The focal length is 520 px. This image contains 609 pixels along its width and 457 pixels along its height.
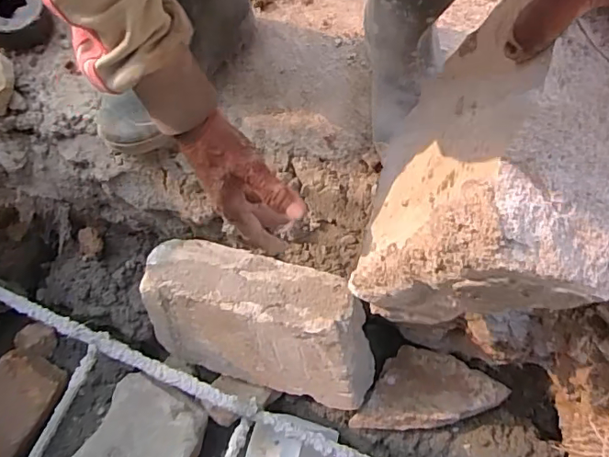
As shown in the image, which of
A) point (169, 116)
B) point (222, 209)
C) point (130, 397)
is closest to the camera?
point (169, 116)

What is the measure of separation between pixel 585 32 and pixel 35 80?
28.14 inches

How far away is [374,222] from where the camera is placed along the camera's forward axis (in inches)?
19.63

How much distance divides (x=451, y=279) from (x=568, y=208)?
0.084 metres

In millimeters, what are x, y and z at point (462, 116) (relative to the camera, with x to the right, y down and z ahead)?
(115, -82, 378)

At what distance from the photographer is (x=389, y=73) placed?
24.32 inches

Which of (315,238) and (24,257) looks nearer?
(315,238)

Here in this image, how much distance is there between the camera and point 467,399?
79.4cm

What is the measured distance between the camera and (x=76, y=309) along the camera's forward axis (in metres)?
0.856

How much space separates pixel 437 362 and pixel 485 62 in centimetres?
58.7

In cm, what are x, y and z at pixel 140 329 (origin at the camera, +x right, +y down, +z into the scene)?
(-26.9, 16.6, 85.6)

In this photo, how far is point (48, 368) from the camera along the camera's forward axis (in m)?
0.863

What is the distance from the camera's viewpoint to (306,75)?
721mm

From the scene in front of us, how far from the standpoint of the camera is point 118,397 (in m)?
0.814

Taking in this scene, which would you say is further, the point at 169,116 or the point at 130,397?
the point at 130,397

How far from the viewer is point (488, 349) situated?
78.5 centimetres

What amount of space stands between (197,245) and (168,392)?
0.250m

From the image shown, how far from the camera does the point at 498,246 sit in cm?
29.6

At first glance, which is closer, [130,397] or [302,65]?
[302,65]

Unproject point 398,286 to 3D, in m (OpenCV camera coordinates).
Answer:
(0.075, 0.046, 0.412)

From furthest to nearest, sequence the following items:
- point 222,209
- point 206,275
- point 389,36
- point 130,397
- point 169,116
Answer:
point 130,397 → point 206,275 → point 389,36 → point 222,209 → point 169,116

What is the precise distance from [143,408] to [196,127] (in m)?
0.538

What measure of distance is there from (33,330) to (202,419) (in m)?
0.328
